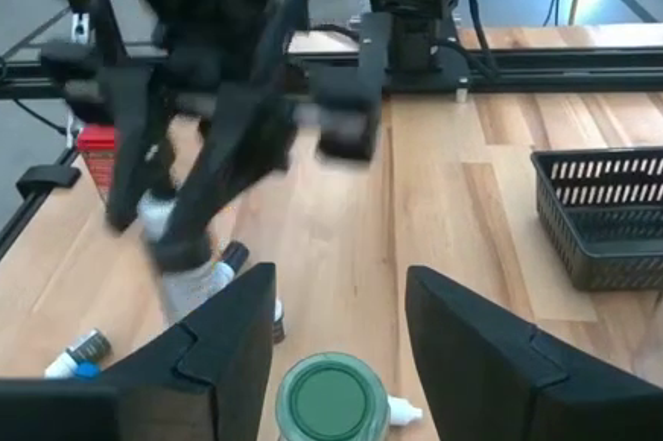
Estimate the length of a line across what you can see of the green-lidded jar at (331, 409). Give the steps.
Physical size ≈ 4.5 cm
Endpoints: (274, 409), (390, 409)
Size in pixels = 390 - 274 = 116 px
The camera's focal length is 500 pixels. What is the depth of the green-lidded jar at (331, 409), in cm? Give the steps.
Distance = focal length · physical size / size in pixels = 500 · 4.5 / 116 = 19.4 cm
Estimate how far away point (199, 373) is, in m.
0.060
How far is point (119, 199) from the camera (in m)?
0.225
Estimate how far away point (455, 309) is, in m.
0.081
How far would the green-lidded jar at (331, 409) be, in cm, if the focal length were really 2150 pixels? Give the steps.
Distance = focal length · physical size / size in pixels = 2150 · 4.5 / 116 = 83.4 cm
